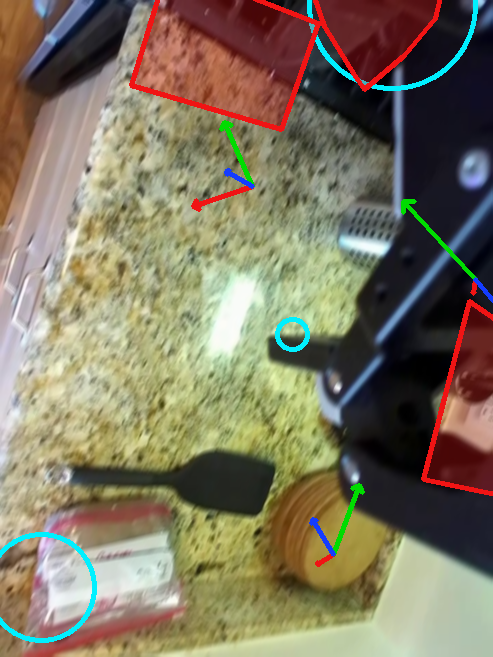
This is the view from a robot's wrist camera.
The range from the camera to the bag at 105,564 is 651 mm.
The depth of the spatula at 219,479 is 781 mm.
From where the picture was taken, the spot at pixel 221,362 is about 738 mm away.
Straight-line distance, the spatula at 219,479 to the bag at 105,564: 198 mm.
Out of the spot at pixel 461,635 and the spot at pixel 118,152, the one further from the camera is the spot at pixel 461,635.
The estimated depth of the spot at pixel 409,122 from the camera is 93 mm.
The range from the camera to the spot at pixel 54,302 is 597 mm.
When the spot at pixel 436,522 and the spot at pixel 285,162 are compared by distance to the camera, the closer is the spot at pixel 436,522.
